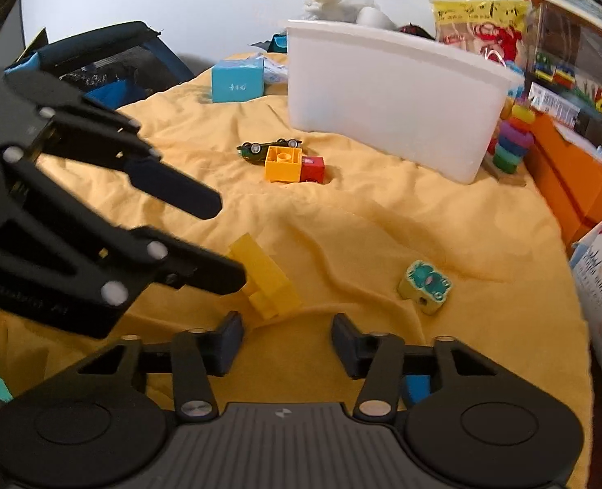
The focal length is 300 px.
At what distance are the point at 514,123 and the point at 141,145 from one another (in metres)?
0.383

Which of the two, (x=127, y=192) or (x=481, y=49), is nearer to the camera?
(x=127, y=192)

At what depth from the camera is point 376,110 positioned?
29.0cm

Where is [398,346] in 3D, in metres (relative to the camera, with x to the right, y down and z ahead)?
(0.032, 0.033, 0.091)

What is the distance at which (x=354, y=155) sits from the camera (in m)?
0.301

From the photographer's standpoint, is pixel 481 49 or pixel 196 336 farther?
pixel 481 49

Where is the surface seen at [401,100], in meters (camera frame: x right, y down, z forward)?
(0.102, -0.144, 0.270)

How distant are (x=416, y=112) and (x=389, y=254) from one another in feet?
0.543

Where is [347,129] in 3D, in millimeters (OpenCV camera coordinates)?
(52, -129, 321)

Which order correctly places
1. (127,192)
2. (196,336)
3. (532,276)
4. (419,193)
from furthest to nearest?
(419,193) → (127,192) → (532,276) → (196,336)

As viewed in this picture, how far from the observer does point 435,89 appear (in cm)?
24.3

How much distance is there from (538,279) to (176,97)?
0.500 meters

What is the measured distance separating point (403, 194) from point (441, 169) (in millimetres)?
78

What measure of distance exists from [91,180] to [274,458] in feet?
0.965

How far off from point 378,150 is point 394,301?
208 millimetres

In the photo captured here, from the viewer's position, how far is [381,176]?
0.278 meters

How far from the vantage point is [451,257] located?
199 millimetres

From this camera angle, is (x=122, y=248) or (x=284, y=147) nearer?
(x=122, y=248)

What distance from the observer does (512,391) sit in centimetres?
5.2

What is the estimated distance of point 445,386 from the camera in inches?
2.36

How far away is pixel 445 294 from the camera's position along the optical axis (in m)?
0.168

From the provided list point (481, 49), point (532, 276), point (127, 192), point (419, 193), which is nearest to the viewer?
point (532, 276)

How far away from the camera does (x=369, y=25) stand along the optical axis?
21.83 inches
